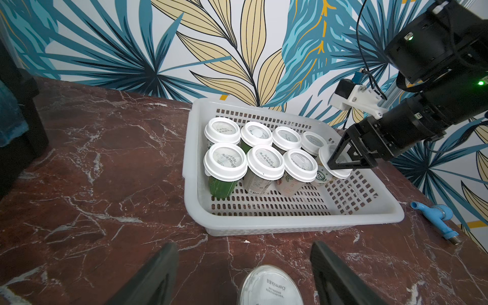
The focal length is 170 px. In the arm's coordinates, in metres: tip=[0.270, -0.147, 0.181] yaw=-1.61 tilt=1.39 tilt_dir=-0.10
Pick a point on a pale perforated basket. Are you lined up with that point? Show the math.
Pale perforated basket: at (290, 219)
Going straight down, the gripper lands: below the image
Error right in the image ≈ 0.082 m
Error up in the image ≈ 0.070 m
Image right, in the arm's axes = (cos(yaw), sin(yaw)) = (cos(-1.61), sin(-1.61)) = (-0.039, -0.999)
Image up, in the arm's axes = (-sin(yaw), cos(yaw)) = (0.999, -0.039)
Move = error right * image right + error up * image up = 0.082 * (-0.039, -0.999) + 0.070 * (0.999, -0.039) = (0.067, -0.085) m
Target = tip + move = (0.270, -0.147) + (0.067, -0.085) = (0.337, -0.232) m
Distance to move = sqrt(0.067^2 + (-0.085)^2) = 0.108 m
Lined up (within 0.02 m)? 0.108 >= 0.02, so no
